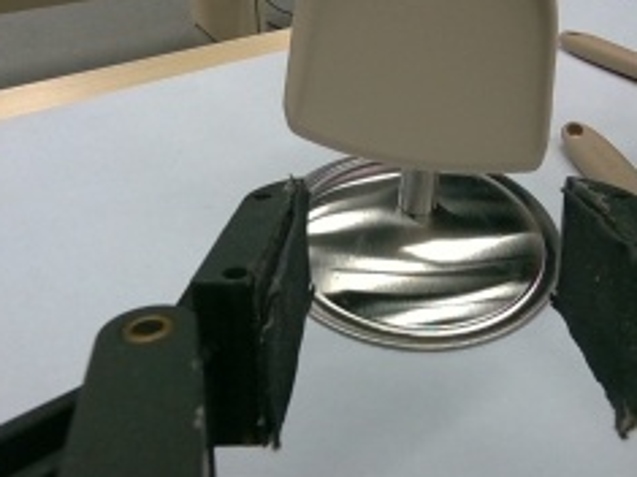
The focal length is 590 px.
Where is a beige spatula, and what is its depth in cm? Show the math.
Pixel: (421, 58)
Edges: (299, 3), (554, 21)
Apparent span = sqrt((554 - 299)^2 + (21 - 3)^2) = 256 px
Actual span ≈ 8.2 cm
Depth = focal length * actual span / apparent span = 590 * 8.2 / 256 = 18.9 cm
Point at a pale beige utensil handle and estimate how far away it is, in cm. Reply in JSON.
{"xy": [589, 47], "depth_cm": 47.0}
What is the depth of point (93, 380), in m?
0.060
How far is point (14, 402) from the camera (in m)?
0.214
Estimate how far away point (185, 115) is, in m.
0.385
